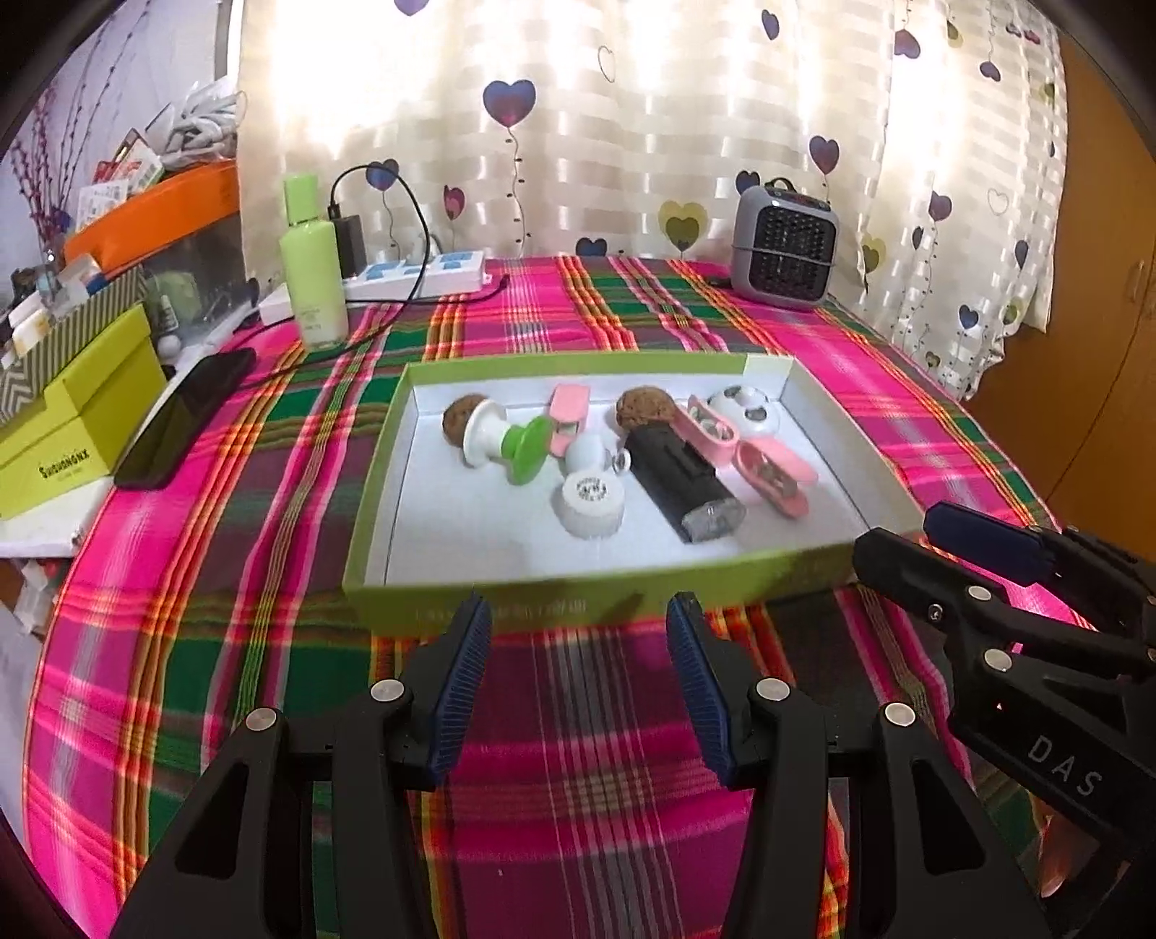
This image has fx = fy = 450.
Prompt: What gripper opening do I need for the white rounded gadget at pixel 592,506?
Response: 3 cm.

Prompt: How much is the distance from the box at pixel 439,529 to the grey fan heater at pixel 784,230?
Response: 43 cm.

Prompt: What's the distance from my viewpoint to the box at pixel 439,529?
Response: 19 cm.

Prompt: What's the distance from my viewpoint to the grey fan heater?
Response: 36 cm.

